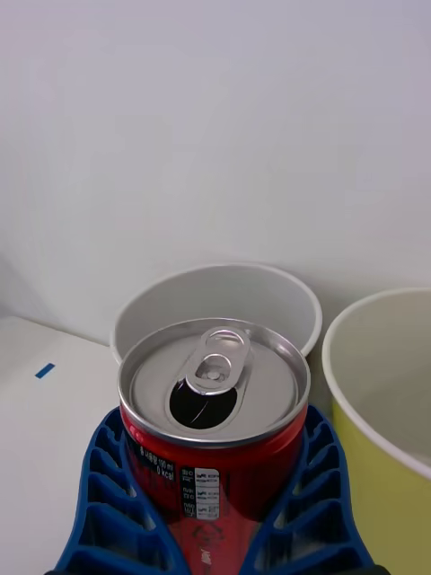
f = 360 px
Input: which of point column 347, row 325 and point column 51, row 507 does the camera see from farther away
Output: point column 51, row 507
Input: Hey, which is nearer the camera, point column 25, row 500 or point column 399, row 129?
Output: point column 399, row 129
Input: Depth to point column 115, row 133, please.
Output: 42.3 cm
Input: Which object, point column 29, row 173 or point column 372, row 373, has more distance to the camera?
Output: point column 29, row 173
